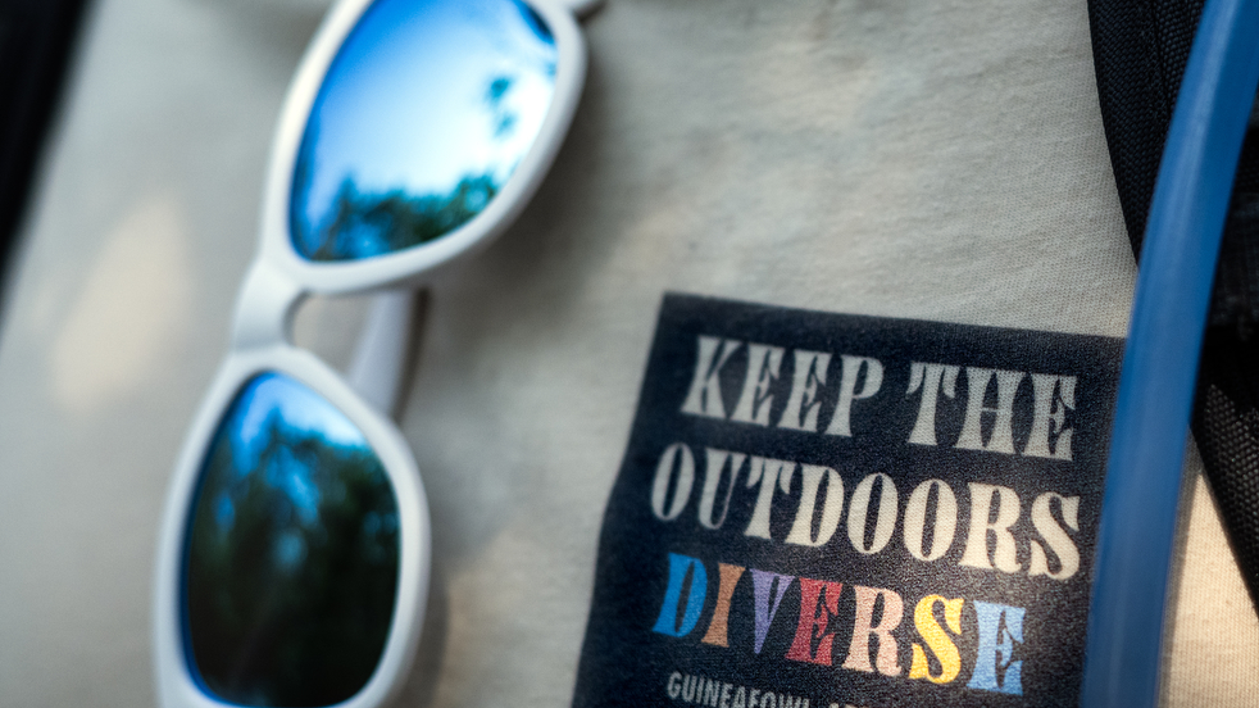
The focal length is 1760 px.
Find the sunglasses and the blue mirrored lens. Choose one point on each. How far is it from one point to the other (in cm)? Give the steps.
Sunglasses: at (312, 432), depth ≈ 31.2 cm
Blue mirrored lens: at (290, 553), depth ≈ 31.4 cm
Offset across the image ≈ 2.2 cm
Depth offset = 31.4 − 31.2 = 0.2 cm
Total distance = √(offset across the image² + depth offset²) = √(2.2² + 0.2²) = 2.2 cm
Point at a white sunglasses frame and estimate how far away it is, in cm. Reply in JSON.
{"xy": [382, 330], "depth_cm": 32.2}
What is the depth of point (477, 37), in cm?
32.0
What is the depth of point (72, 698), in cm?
33.8
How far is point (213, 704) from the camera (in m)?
0.311
